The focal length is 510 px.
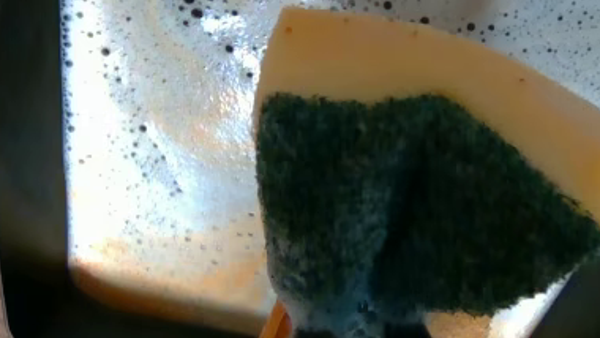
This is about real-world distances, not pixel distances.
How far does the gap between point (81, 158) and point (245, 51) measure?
0.07 m

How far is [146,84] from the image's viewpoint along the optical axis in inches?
6.38

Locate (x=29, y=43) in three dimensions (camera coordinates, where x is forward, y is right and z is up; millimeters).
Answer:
(148, -74, 35)

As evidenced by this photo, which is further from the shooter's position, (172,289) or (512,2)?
(172,289)

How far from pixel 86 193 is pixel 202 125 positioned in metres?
0.05

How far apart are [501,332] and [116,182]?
15.8cm

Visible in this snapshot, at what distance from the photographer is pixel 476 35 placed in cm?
14.0

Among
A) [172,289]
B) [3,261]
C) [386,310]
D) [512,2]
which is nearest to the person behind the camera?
[386,310]

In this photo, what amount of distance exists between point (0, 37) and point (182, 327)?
0.428 ft

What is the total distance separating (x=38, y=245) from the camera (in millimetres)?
183

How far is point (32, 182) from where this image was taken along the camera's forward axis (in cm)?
16.8

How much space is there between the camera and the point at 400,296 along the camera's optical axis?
0.08 meters

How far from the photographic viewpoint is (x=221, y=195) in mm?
183

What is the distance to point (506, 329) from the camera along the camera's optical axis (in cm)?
20.1

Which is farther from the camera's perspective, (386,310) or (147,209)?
(147,209)

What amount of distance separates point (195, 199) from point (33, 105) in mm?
57

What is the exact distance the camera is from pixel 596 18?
13.2cm

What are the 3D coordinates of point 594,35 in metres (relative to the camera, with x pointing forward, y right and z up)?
(0.134, 0.083, 0.038)

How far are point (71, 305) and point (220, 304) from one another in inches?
2.18

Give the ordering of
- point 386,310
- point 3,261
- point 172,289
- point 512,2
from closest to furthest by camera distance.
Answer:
point 386,310, point 512,2, point 3,261, point 172,289

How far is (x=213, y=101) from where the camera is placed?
16.3cm

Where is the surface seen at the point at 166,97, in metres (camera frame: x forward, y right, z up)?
(0.164, -0.041, 0.022)

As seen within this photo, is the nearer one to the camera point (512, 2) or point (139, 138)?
point (512, 2)
